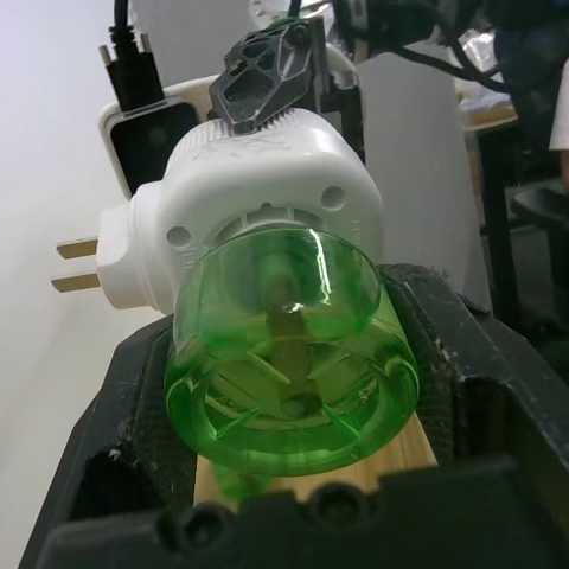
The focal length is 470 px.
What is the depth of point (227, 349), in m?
0.073
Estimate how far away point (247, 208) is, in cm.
9.8
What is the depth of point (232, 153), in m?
0.100
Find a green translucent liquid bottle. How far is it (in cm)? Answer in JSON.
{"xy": [292, 376], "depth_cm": 7.8}
